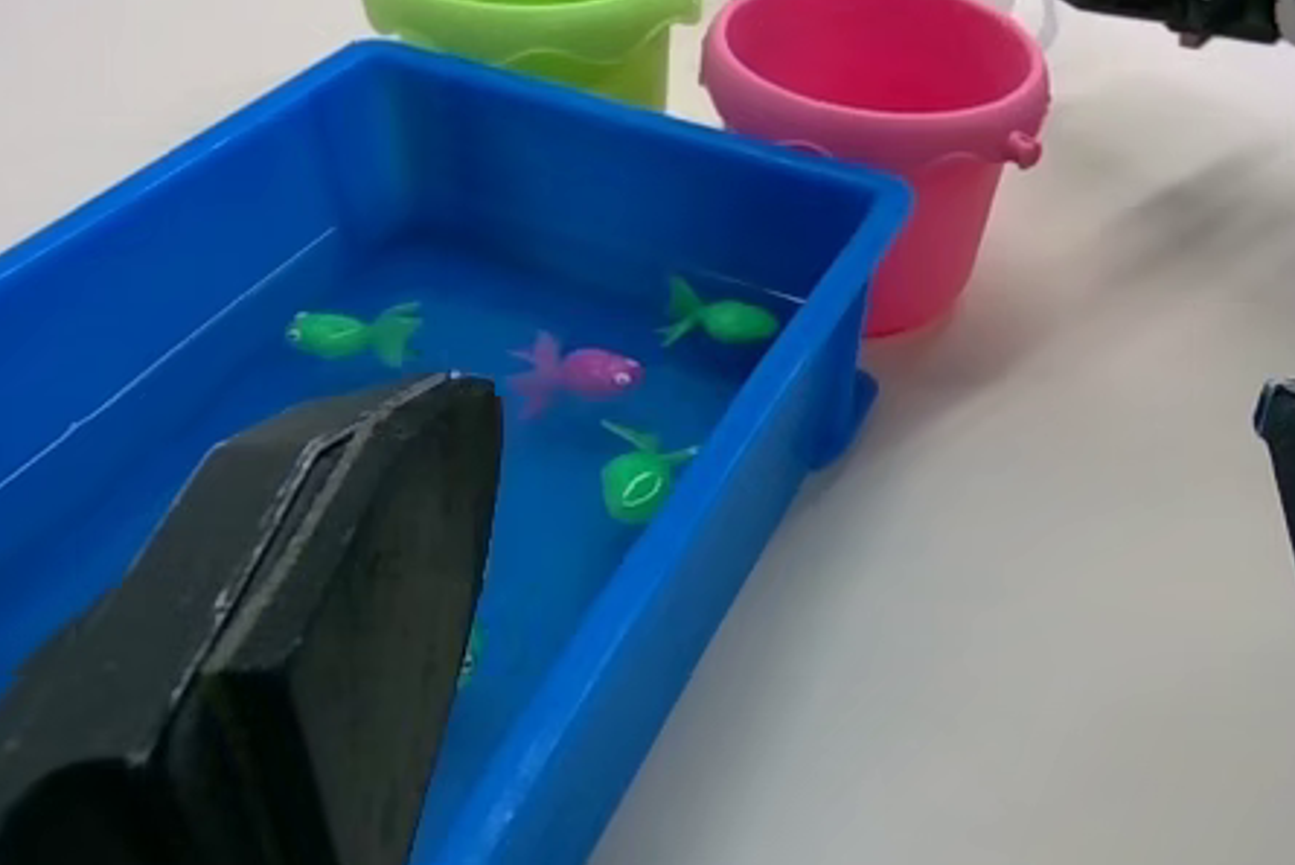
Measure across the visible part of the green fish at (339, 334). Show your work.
Real span ≈ 3.7 cm
Edge pixels: (286, 334), (414, 334)
Span in pixels = 414 − 286 = 128 px
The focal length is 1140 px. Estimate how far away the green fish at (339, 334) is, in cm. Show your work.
Depth = focal length × real span / span in pixels = 1140 × 3.7 / 128 = 33.0 cm
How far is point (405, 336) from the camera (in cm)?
34.9
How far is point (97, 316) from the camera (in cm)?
27.8
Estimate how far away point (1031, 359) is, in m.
0.387
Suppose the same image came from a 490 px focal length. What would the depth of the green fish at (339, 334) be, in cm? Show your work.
Depth = focal length × real span / span in pixels = 490 × 3.7 / 128 = 14.2 cm
